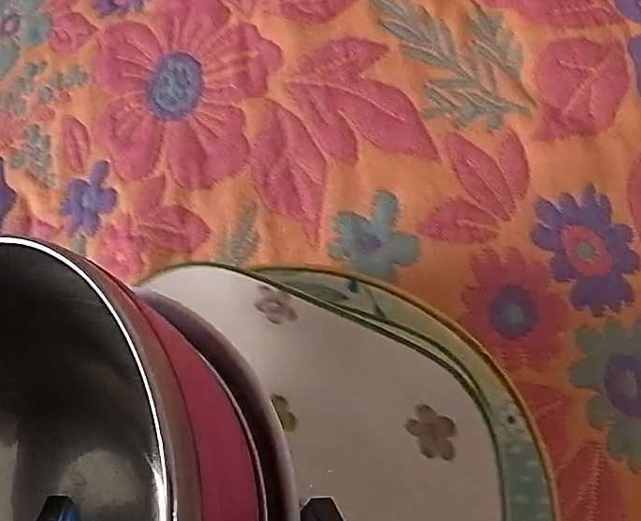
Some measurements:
Is the spot at pixel (435, 122) nearer than 30 cm to the camera or not?
Yes.
At which pixel can you see a white flowered plate, and how far away, in cm?
(388, 450), 15 cm
